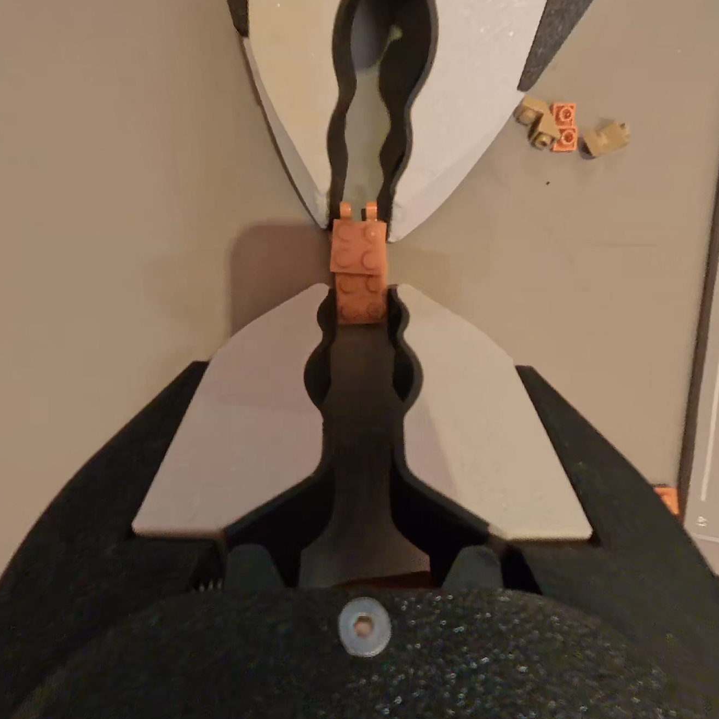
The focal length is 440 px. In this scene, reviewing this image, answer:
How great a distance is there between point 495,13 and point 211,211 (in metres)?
0.10

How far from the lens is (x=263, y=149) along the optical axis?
0.480 ft

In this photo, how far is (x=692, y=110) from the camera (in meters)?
0.15

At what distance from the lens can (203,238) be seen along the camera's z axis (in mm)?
145

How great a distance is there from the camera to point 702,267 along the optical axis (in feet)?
0.49

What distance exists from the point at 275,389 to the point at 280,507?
0.086 feet

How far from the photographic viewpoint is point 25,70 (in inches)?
5.70

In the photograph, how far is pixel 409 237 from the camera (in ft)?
0.48

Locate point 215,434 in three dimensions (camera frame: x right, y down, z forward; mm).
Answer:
(-25, 13, 79)

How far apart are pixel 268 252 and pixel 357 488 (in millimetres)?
82

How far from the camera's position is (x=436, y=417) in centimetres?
8.3

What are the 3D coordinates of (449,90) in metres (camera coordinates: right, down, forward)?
(0.022, -0.065, 0.101)

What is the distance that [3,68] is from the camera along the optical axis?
14.5 centimetres

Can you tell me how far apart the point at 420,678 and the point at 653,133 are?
17.9cm

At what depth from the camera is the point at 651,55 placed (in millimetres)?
149

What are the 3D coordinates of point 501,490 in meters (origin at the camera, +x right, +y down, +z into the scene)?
(0.022, 0.020, 0.071)

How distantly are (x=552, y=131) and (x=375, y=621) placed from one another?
150 millimetres
